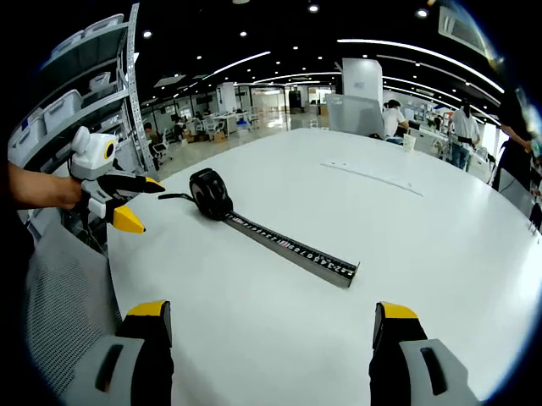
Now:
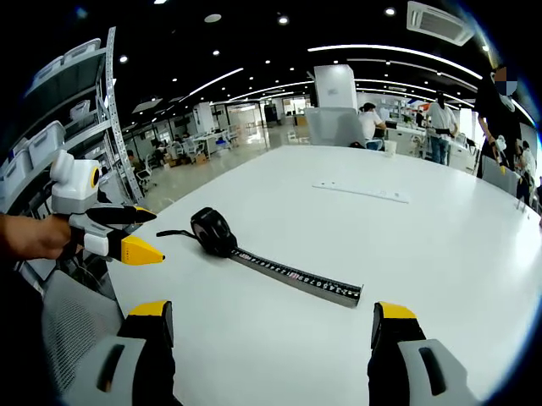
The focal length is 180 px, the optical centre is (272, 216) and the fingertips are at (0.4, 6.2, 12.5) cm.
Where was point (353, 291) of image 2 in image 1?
[348, 268]
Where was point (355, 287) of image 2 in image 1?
[350, 264]
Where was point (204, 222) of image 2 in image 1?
[201, 181]
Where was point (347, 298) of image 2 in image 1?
[340, 276]
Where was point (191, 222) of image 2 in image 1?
[190, 182]
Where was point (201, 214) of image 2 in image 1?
[199, 173]
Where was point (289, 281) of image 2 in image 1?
[279, 250]
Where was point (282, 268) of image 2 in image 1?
[273, 235]
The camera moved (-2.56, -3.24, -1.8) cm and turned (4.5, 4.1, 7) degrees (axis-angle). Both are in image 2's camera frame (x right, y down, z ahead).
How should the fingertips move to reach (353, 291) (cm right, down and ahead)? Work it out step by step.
In image 1: (348, 268)
Lens distortion: too large to triangulate
Depth by eye ≈ 20.7 cm
Right of the camera ≈ 10.8 cm
Down from the camera ≈ 9.9 cm
Offset = (right, down, depth) - fingertips = (10.8, 9.9, 20.7) - (0.4, 6.2, 12.5) = (10.4, 3.7, 8.2) cm
If I closed now, would that point be between the fingertips? no
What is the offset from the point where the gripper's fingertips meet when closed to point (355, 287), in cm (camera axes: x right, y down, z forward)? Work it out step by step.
In image 1: (350, 264)
Lens distortion: too large to triangulate
Depth by eye ≈ 21.1 cm
Right of the camera ≈ 11.1 cm
Down from the camera ≈ 9.6 cm
Offset = (right, down, depth) - fingertips = (11.1, 9.6, 21.1) - (0.4, 6.2, 12.5) = (10.7, 3.4, 8.6) cm
If I closed now, would that point be between the fingertips? no
